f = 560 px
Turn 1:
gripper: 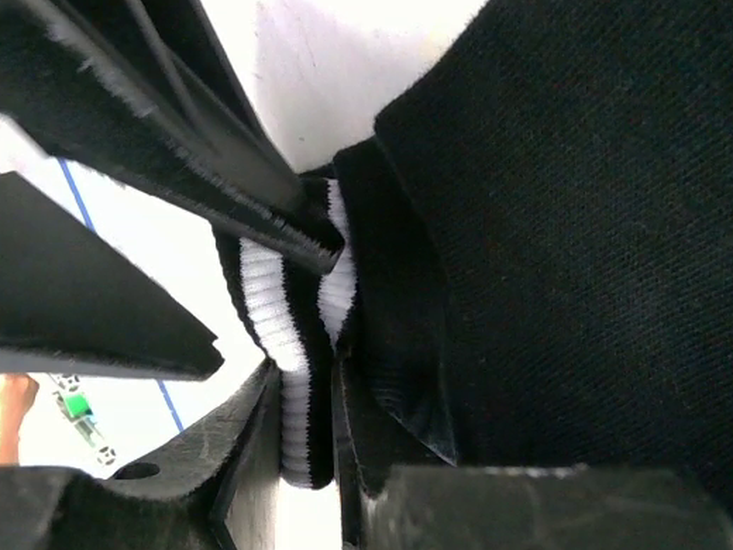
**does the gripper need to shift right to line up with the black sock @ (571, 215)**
yep

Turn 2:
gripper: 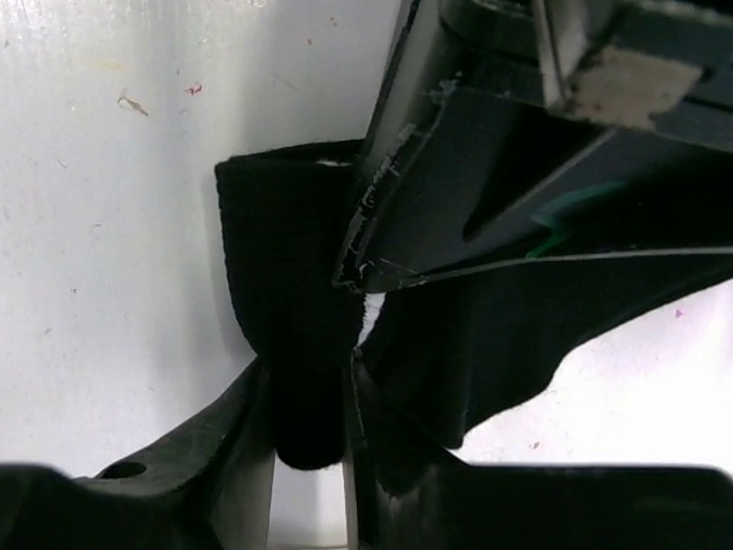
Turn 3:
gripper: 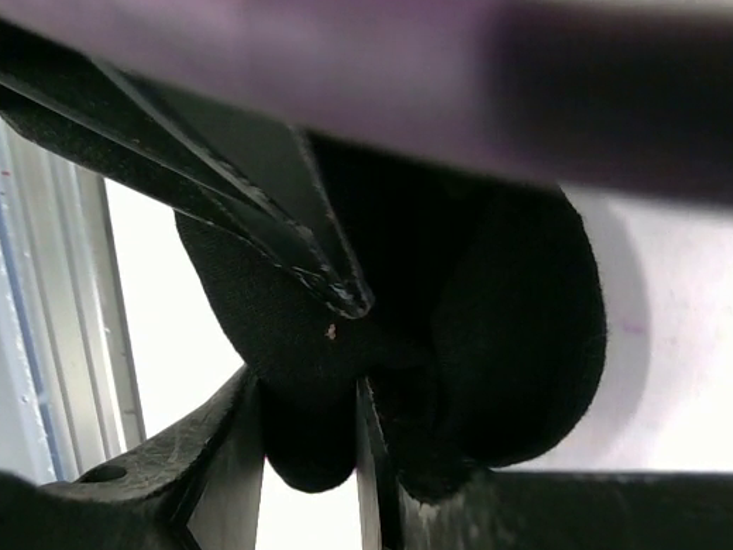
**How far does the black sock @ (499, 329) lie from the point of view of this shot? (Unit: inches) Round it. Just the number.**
5

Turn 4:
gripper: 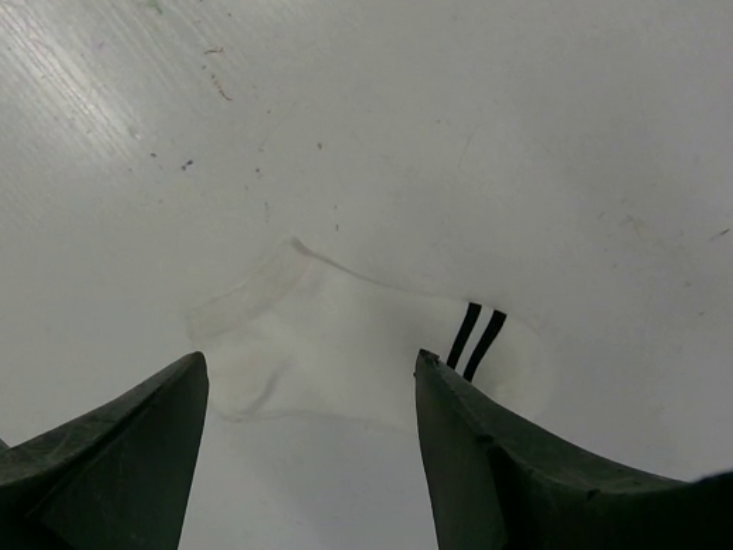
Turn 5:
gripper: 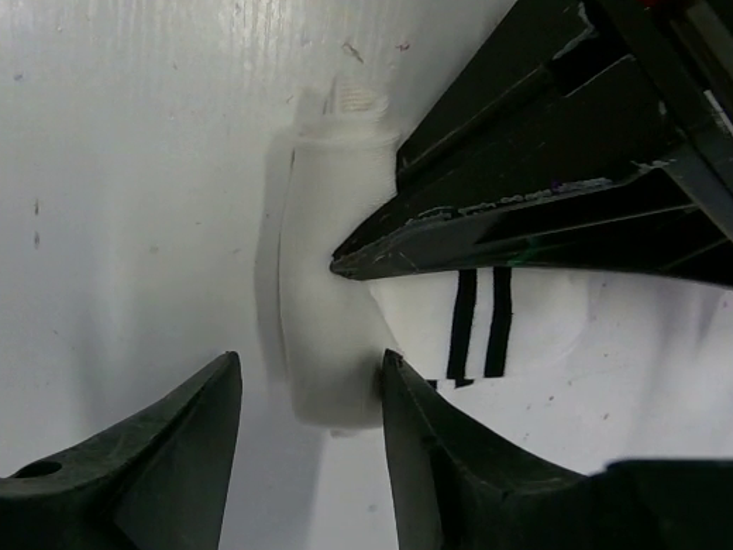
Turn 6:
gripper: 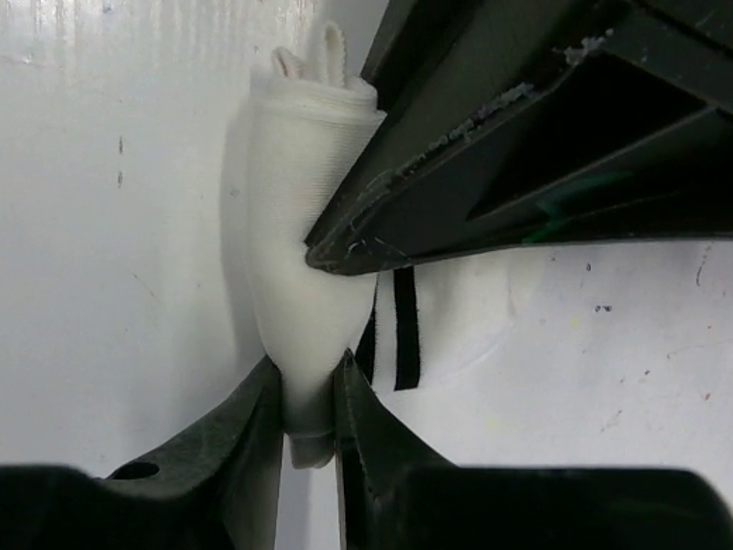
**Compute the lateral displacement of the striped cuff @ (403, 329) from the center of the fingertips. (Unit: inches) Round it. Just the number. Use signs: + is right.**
1

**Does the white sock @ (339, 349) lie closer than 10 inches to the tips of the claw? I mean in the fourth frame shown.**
yep

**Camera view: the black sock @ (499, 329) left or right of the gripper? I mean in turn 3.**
right

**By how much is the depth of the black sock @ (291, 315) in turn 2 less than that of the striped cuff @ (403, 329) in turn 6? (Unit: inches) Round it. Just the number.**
1

